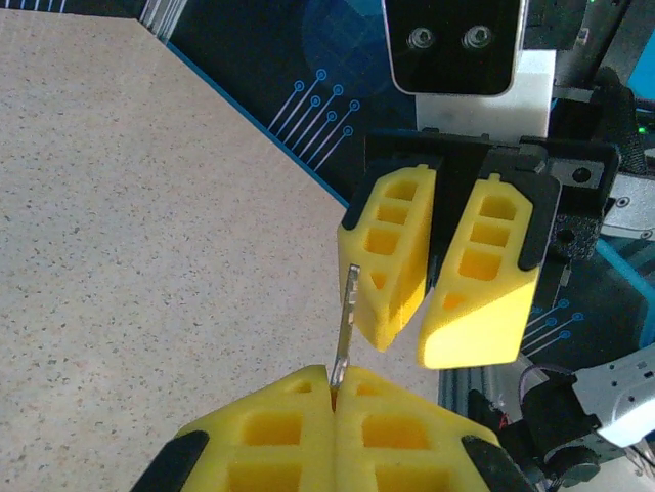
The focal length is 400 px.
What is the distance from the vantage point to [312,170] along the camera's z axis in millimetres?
725

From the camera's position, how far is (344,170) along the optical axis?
27.89 inches

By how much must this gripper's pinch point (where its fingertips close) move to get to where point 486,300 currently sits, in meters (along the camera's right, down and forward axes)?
(0.041, -0.019, 0.014)

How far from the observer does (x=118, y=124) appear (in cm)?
45.8

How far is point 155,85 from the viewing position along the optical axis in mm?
559

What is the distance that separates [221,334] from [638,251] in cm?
65.5

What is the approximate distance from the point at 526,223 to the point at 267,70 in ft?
2.123

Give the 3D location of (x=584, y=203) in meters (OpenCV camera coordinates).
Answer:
(0.099, -0.016, 0.152)

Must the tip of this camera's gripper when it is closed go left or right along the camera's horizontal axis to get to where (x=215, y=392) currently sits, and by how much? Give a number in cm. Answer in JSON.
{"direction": "left", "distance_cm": 9.2}

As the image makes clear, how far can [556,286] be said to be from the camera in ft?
0.529

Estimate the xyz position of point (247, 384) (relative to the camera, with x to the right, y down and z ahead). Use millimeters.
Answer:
(-70, 121, 346)

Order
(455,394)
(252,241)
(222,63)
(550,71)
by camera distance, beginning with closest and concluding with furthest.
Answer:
(550,71)
(252,241)
(455,394)
(222,63)

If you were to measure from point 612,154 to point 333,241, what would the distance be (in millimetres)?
464

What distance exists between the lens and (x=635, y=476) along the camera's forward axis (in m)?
0.744

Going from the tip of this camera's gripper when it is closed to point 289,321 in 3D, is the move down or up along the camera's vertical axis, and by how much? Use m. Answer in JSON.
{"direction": "down", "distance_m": 0.047}

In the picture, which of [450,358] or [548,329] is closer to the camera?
[450,358]

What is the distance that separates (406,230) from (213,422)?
0.083m

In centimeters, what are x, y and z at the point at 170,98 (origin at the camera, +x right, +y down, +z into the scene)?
(-22.3, -20.8, 56.3)

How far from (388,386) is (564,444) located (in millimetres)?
416

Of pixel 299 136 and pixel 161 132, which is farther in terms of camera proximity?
pixel 299 136

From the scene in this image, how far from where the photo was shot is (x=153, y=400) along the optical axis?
11.35 inches

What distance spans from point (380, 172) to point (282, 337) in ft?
0.968

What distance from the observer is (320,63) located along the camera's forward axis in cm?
64.5

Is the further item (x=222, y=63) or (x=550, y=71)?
(x=222, y=63)

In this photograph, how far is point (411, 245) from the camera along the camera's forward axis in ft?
0.410

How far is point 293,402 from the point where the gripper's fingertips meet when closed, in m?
0.022

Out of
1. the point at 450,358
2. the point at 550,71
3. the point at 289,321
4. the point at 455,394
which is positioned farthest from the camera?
the point at 455,394
